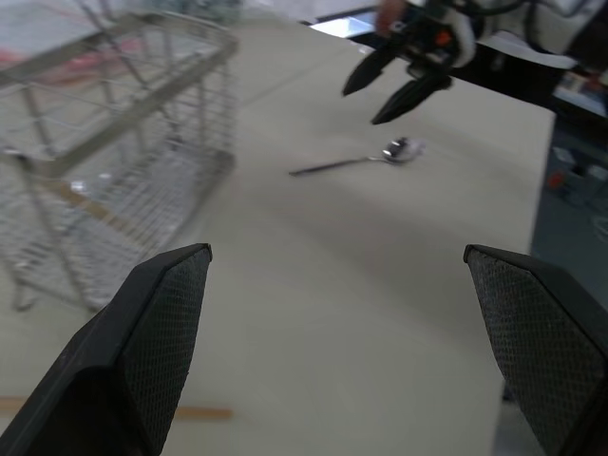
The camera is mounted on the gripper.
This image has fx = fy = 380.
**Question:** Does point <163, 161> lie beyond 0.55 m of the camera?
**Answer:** no

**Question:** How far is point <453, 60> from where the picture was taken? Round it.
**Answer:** 0.33 m

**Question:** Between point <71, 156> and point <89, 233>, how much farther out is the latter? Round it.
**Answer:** 0.07 m

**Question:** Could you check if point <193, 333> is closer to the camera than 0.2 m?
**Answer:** yes

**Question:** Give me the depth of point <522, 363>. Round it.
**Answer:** 0.08 m

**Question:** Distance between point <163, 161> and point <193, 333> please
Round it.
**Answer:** 0.24 m

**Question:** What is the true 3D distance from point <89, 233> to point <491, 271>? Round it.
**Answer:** 0.25 m

